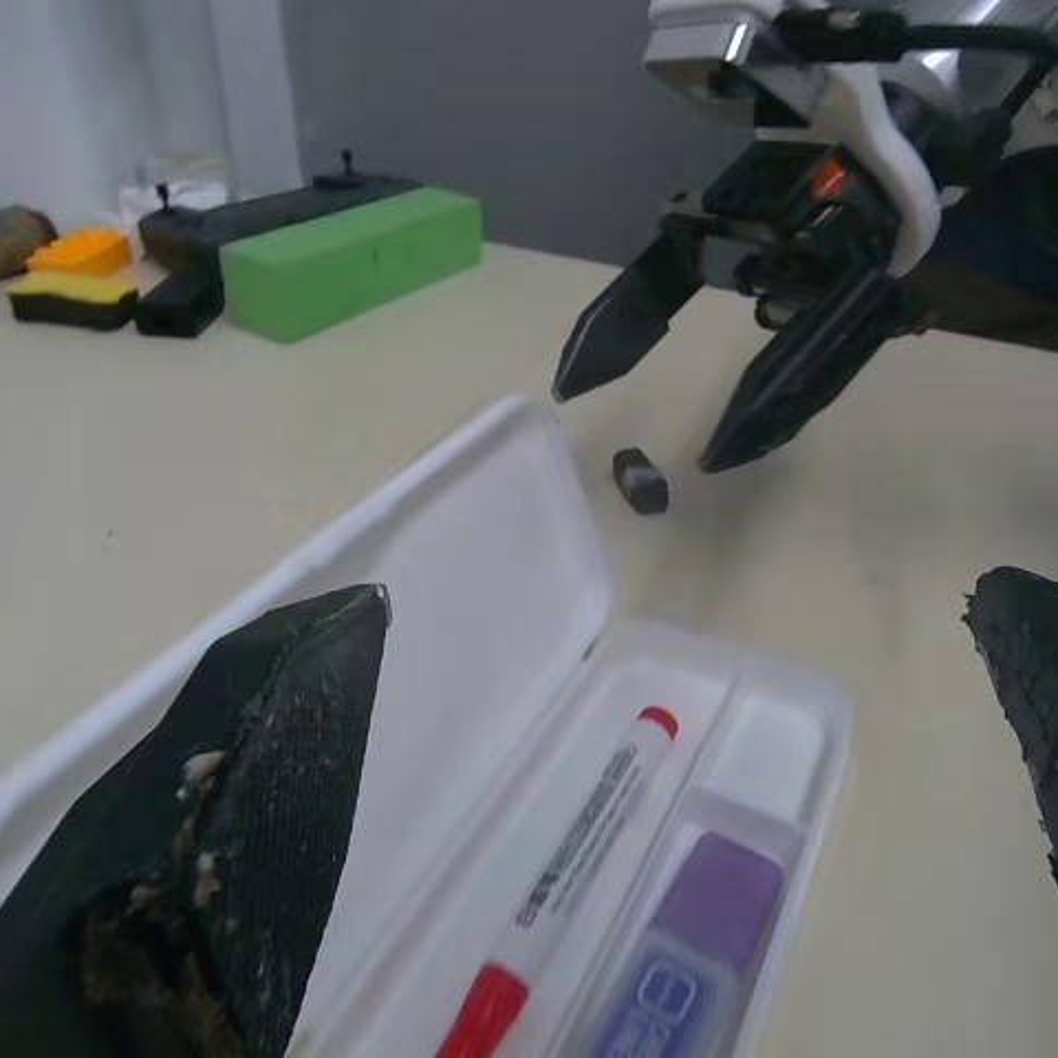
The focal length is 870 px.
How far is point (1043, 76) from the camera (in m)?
0.260
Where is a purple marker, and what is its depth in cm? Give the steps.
Pixel: (693, 959)
Opposite edges: (641, 939), (742, 990)
Size in the image = √((742 - 641)² + (990 - 939)²) = 113 px
Physical size ≈ 2.8 cm
Distance = focal length × physical size / size in the image = 870 × 2.8 / 113 = 21.6 cm
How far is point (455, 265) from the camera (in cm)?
64.8
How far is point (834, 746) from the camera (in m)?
0.282
